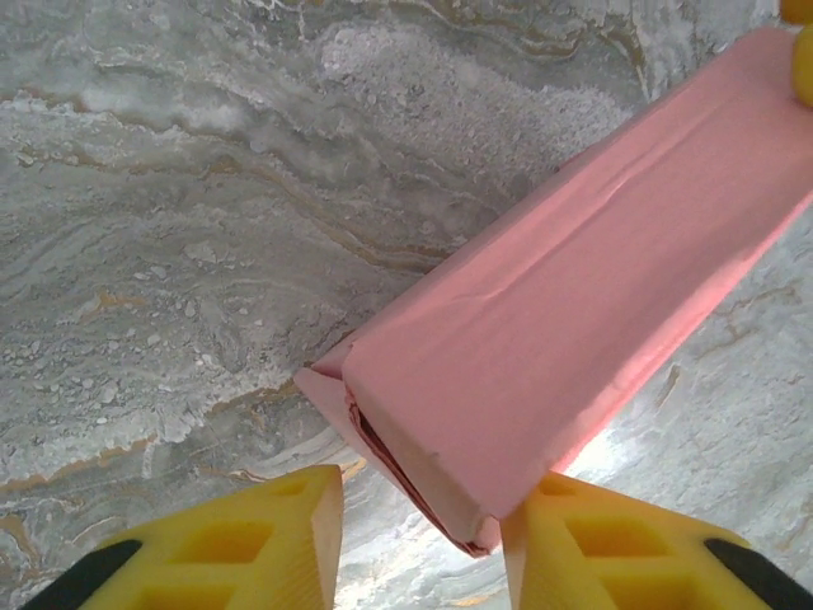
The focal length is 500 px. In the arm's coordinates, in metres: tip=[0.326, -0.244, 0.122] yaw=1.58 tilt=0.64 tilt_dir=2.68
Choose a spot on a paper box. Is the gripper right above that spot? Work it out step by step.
Paper box: at (572, 292)
Spot straight below the gripper: (419, 493)
Offset right in the picture ≈ 0.026 m
Offset up in the picture ≈ 0.038 m
Picture right, in the arm's axes = (cos(yaw), sin(yaw)) = (cos(1.58), sin(1.58)) = (-0.009, 1.000)
Picture up, in the arm's axes = (-sin(yaw), cos(yaw)) = (-1.000, -0.009)
Move = offset right * picture right + offset up * picture up = 0.026 * (-0.009, 1.000) + 0.038 * (-1.000, -0.009) = (-0.038, 0.026) m
Target = tip + move = (0.326, -0.244) + (-0.038, 0.026) = (0.288, -0.218) m
Distance to move = sqrt((-0.038)^2 + 0.026^2) = 0.046 m
Lined up (within 0.02 m)? 0.046 >= 0.02, so no
